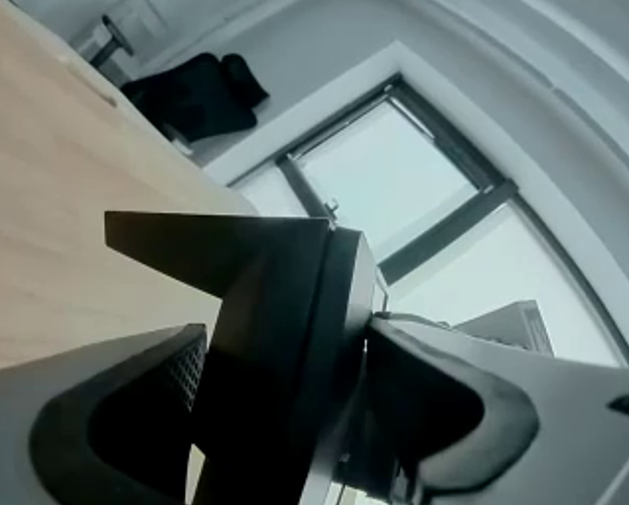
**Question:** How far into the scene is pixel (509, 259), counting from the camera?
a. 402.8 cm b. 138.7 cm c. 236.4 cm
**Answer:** b.

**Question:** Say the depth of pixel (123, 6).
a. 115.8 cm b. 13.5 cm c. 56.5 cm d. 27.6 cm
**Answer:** a.

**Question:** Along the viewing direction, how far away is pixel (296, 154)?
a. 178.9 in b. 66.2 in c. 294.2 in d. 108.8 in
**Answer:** b.

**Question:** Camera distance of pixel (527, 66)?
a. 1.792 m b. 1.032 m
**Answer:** b.

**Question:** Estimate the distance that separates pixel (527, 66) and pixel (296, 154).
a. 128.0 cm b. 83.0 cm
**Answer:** a.

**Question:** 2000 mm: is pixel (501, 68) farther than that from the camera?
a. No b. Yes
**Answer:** a.

